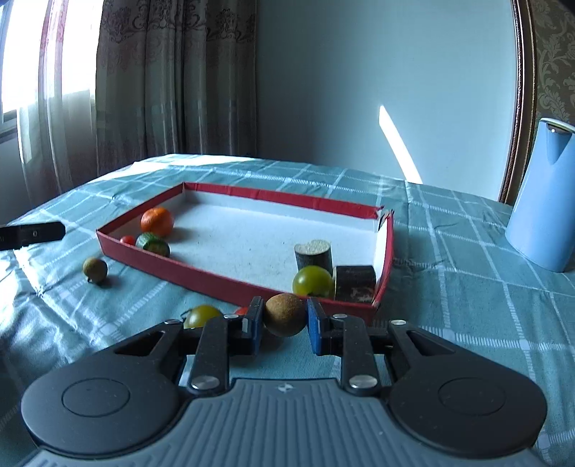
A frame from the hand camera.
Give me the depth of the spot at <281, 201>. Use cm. 37 centimeters
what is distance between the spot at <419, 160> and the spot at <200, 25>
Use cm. 107 centimeters
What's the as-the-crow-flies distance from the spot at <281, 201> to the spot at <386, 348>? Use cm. 31 centimeters
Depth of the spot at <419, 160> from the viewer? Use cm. 95 centimeters
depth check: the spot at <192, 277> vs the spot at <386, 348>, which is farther the spot at <192, 277>
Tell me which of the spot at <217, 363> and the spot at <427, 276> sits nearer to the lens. the spot at <217, 363>
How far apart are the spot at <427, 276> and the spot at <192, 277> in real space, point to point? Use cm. 24 centimeters
